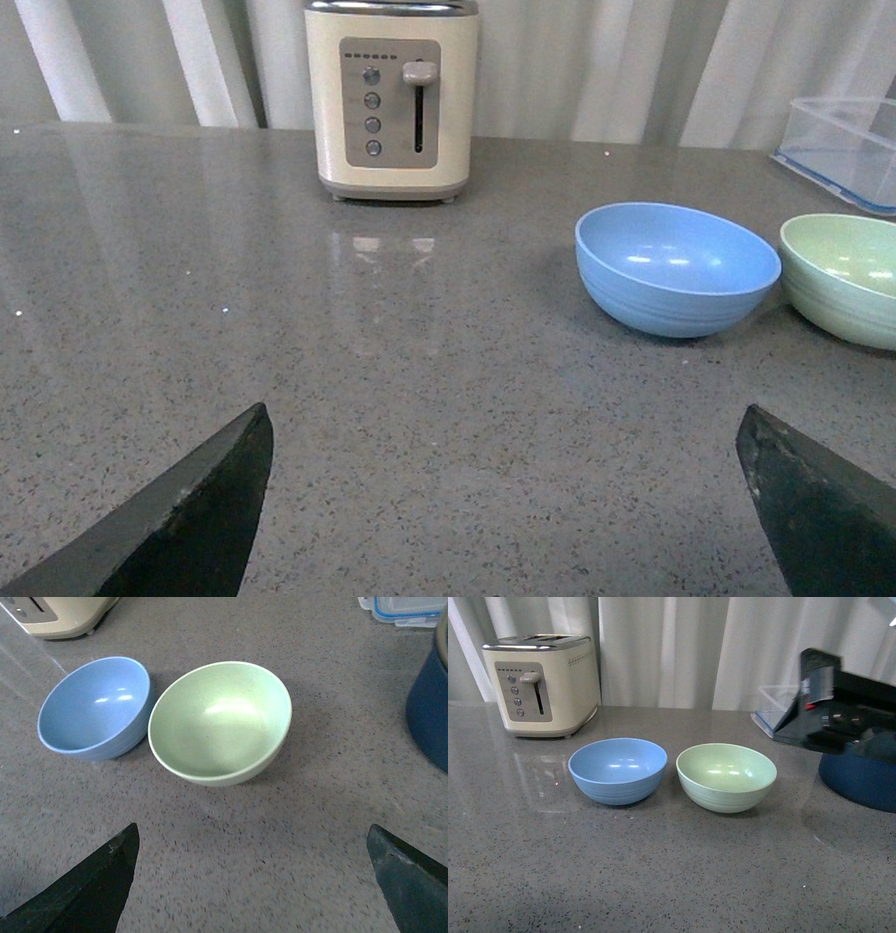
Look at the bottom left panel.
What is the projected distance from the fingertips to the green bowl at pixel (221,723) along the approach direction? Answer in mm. Around 212 millimeters forward.
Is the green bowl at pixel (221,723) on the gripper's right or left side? Left, judging by the image.
